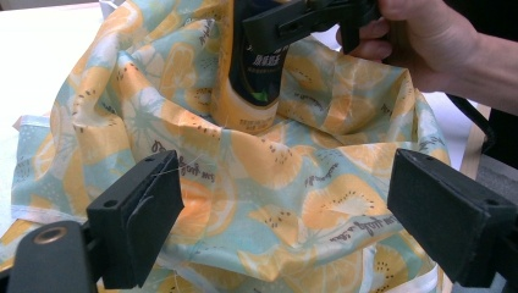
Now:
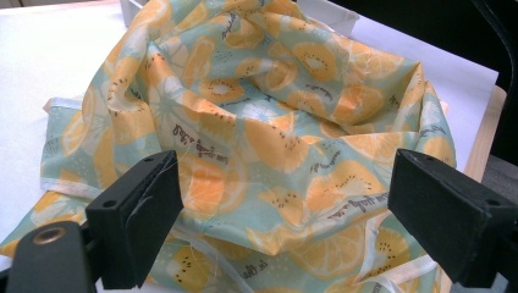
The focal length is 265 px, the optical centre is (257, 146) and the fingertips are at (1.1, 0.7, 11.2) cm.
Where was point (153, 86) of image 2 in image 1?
[127, 100]
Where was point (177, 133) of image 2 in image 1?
[157, 150]
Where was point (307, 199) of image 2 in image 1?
[302, 216]
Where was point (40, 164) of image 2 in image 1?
[11, 189]
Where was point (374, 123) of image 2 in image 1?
[367, 132]
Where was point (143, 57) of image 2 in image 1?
[114, 67]
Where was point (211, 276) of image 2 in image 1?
out of view
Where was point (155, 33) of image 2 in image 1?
[127, 41]
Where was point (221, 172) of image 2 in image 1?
[207, 191]
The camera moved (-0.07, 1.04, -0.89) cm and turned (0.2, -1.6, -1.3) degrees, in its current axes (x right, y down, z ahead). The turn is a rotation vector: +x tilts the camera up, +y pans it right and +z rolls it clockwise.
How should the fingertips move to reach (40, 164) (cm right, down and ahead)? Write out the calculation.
In image 1: (11, 189)
Lens distortion: small
Corrected for the turn = (11, 189) rotated by (-0.2, 1.6, 1.3) degrees = (23, 183)
Parallax in y = 183 - 164 = 19 px
Pixels from centre = 183 - 146 = 37 px
Depth = (focal length * move down - pixels from centre * move ahead) / parallax = (265 * 1.04 - 37 * (-0.89)) / 19 = (275.6 - (-32.93)) / 19 = 308.53 / 19 = 16.2 cm
Right of the camera: about -13.4 cm
Down from the camera: about 1.1 cm
Offset = (right, down, depth) - fingertips = (-13.4, 1.1, 16.2) - (1.1, 0.7, 11.2) = (-14.5, 0.4, 5.0) cm
Between the fingers? no
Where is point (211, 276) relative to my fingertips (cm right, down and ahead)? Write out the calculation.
In image 1: out of view, so can't triangulate
Depth: about 13.2 cm
Right of the camera = (x - centre x) * depth / focal length = (211 - 257) * 13.2 / 265 = -2.3 cm
Down from the camera = (y - centre y) * depth / focal length = (276 - 146) * 13.2 / 265 = 6.5 cm
Offset = (right, down, depth) - fingertips = (-2.3, 6.5, 13.2) - (1.1, 0.7, 11.2) = (-3.4, 5.8, 2.0) cm
Between the fingers? no
